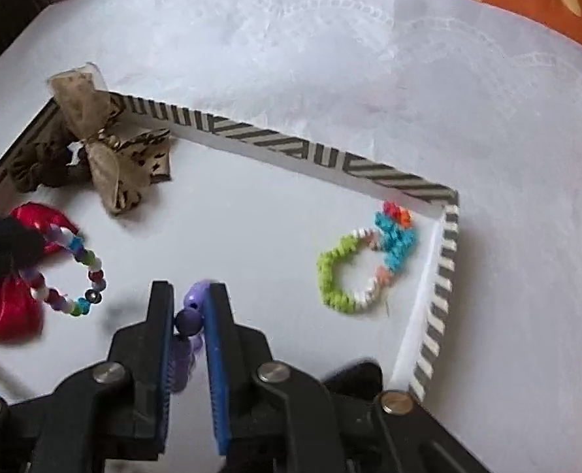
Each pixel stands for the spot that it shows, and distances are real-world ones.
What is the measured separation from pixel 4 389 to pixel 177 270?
0.150 m

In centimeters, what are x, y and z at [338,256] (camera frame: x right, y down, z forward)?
(3.1, 1.3, 26.0)

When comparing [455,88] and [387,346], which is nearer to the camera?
[387,346]

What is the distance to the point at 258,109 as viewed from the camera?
1.022 feet

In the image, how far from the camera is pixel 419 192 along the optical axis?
0.263 metres

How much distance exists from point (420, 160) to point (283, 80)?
0.127 m

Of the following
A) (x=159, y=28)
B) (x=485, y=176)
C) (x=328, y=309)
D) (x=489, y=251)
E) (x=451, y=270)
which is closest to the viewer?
(x=451, y=270)

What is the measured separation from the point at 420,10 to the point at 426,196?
16.9 centimetres

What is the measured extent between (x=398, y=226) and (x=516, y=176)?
0.125 meters

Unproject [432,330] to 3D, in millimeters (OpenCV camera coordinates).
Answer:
(84, 54, 217)

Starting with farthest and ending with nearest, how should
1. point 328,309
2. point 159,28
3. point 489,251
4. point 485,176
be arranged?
point 159,28
point 485,176
point 489,251
point 328,309

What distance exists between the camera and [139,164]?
29.3cm

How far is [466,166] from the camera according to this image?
296 millimetres

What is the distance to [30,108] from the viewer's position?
0.317 m

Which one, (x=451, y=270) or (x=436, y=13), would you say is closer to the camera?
(x=451, y=270)

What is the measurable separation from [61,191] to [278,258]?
177mm

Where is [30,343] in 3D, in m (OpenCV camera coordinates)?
(-0.169, 0.078, 0.222)

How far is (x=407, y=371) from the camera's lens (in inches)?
8.77

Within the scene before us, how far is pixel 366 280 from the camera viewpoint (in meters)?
0.258

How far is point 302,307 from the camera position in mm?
249

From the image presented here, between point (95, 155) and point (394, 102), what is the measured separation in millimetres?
232

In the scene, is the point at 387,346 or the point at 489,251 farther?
the point at 489,251

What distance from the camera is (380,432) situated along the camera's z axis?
6.6cm
